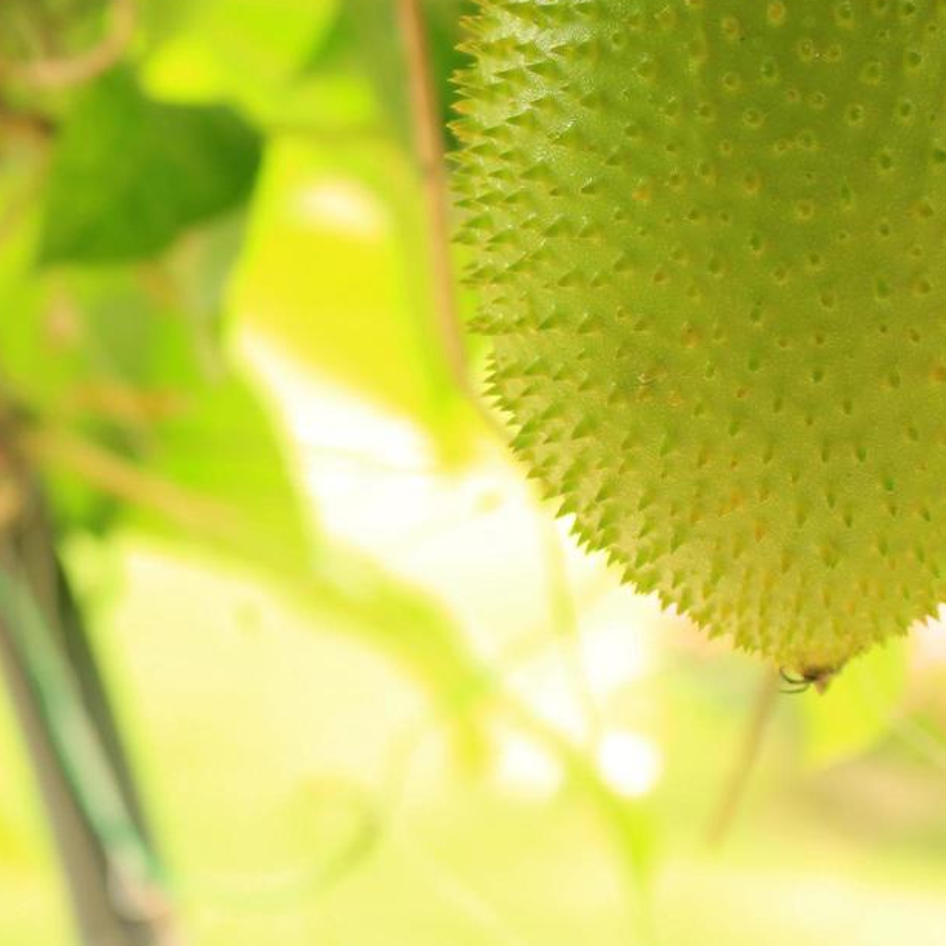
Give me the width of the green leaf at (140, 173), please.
5.4 cm.

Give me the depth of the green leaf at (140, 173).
74.1 cm.

